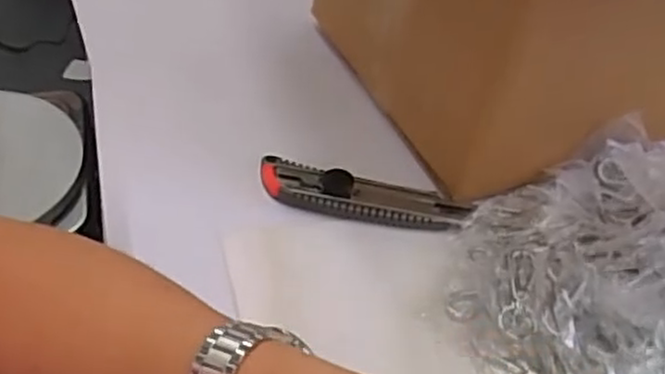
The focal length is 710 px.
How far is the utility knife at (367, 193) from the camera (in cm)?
48.0
